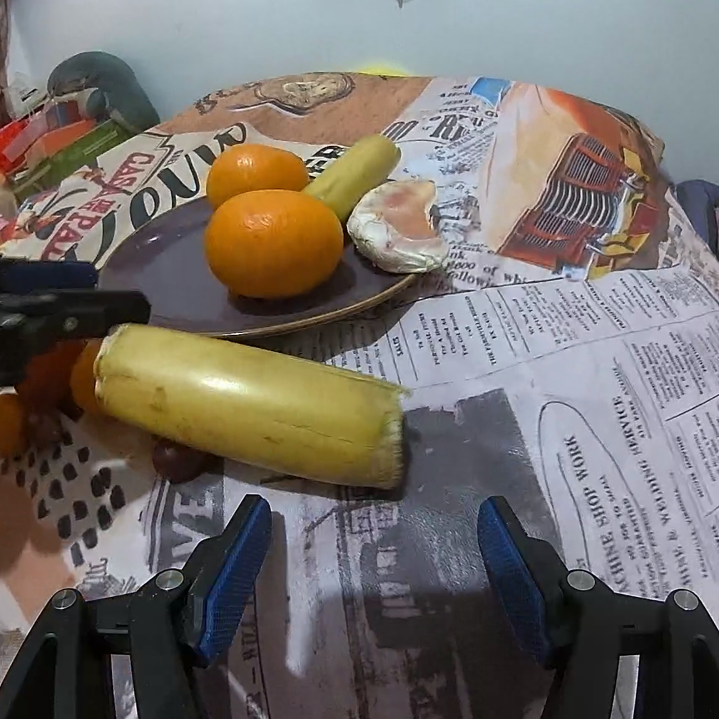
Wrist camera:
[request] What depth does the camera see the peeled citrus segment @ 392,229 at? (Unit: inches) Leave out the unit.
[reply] 6.8
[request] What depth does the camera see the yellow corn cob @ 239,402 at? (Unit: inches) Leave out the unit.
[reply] 4.2
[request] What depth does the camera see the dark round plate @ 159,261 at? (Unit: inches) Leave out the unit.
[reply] 7.9
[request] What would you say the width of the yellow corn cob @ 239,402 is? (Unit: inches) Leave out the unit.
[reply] 1.4
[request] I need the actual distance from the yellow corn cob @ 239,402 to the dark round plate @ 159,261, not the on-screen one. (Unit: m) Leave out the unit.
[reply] 0.159
